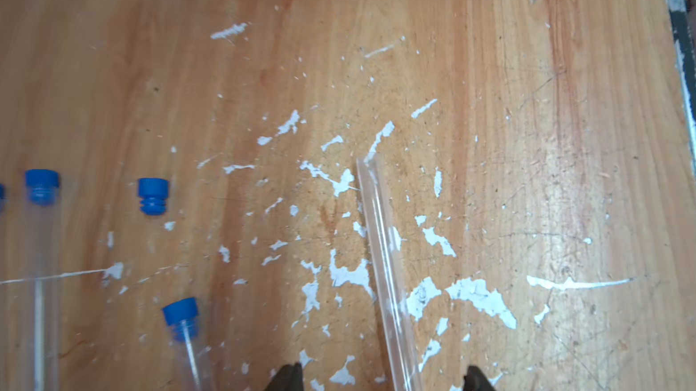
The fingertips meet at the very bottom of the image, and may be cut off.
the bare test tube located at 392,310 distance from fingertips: 7.0 centimetres
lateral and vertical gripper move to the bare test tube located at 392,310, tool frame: 0.4 centimetres right / 3.2 centimetres down
